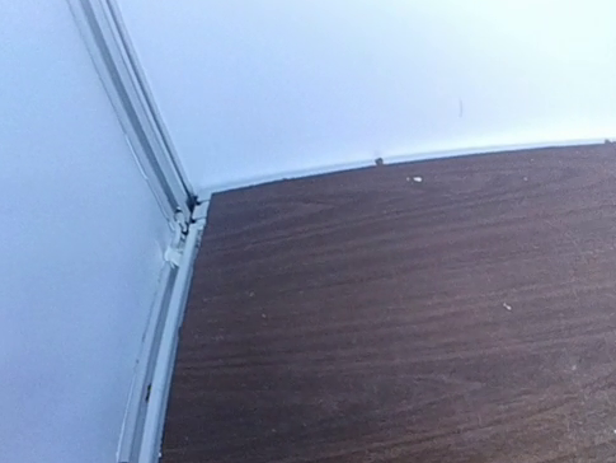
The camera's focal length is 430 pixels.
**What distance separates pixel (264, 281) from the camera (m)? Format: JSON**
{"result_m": 0.324}

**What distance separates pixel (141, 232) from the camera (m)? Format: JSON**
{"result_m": 0.372}

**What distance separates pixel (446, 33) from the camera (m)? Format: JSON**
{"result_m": 0.355}

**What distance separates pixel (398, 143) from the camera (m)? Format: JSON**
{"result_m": 0.434}

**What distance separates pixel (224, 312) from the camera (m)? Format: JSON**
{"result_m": 0.309}

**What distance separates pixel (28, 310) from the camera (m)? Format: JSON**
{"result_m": 0.213}

